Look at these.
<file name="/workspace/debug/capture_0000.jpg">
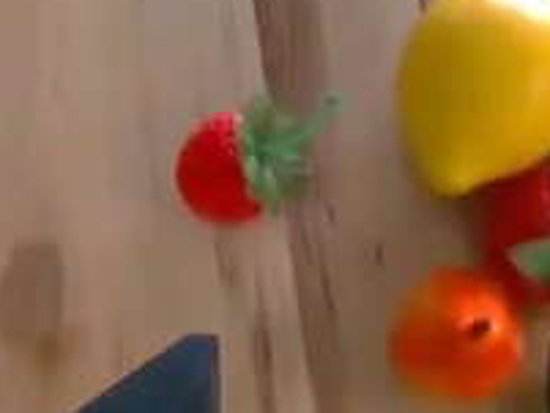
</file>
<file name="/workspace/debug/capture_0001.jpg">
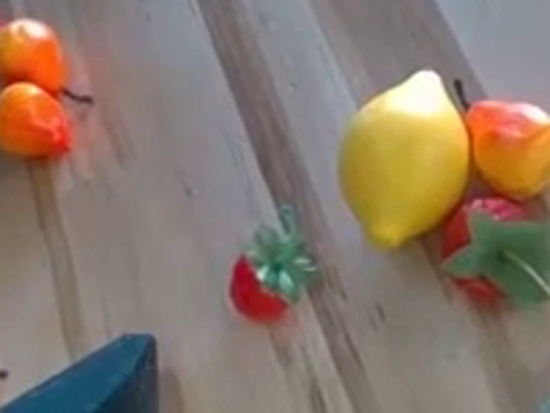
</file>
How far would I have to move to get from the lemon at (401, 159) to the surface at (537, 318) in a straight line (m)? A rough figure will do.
0.07
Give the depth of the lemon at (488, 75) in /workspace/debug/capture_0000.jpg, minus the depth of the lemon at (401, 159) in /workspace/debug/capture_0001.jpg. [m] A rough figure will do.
-0.09
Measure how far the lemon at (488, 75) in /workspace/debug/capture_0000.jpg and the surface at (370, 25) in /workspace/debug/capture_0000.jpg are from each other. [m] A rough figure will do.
0.05
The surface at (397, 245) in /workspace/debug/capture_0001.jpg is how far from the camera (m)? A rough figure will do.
0.31
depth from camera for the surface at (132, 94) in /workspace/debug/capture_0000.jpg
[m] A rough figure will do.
0.23
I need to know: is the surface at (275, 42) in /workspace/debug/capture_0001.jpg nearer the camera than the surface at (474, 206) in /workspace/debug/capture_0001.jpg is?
no
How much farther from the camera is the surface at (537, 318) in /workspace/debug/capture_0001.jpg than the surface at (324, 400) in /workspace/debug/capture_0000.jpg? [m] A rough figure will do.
0.06
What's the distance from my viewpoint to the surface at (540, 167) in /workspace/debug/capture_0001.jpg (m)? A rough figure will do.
0.28
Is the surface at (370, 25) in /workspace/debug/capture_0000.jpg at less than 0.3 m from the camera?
yes
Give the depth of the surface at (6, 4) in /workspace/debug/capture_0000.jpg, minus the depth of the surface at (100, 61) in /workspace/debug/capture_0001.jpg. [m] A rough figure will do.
-0.16
